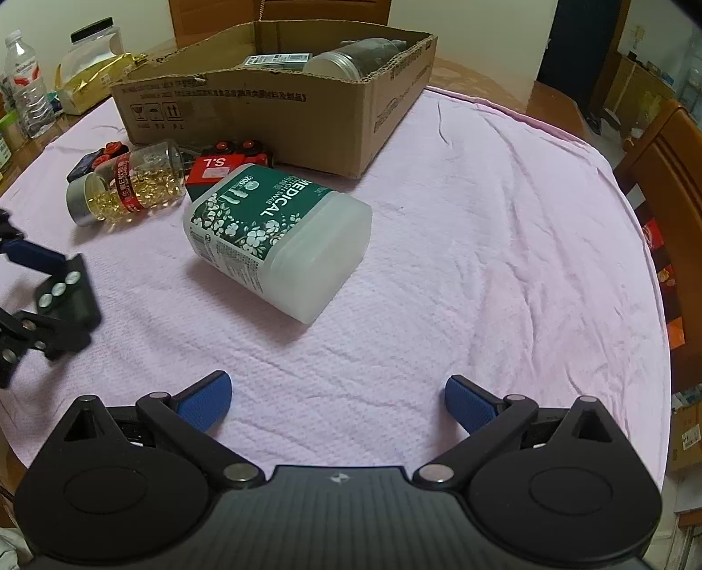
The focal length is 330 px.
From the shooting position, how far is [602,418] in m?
0.07

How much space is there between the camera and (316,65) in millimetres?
223

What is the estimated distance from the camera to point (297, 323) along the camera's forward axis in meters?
0.17

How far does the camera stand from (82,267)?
175mm

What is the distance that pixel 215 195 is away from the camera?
0.16m

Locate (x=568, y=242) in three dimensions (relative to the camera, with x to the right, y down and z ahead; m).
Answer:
(0.161, -0.033, 0.204)

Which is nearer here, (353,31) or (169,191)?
(169,191)

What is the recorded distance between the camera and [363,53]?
0.23 meters

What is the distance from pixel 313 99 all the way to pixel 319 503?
7.85 inches

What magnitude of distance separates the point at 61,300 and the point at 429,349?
0.23m

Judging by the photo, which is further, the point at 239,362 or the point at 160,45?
the point at 160,45

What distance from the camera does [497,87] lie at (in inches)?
15.45

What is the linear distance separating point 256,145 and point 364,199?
0.09 meters

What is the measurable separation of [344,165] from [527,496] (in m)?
0.21

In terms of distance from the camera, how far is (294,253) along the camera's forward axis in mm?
137

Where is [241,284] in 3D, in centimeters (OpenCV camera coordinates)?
(-5.5, -0.1, 16.1)

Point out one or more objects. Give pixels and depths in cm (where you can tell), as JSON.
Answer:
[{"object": "pink cloth", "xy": [506, 244], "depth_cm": 19.9}, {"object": "red toy block", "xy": [225, 167]}, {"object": "gold bag", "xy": [97, 73]}, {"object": "green MEDICAL label", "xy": [275, 236], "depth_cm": 14.1}, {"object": "clear jar", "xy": [351, 58]}, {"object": "capsule bottle", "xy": [128, 187], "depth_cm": 18.0}]

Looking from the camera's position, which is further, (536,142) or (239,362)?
(536,142)
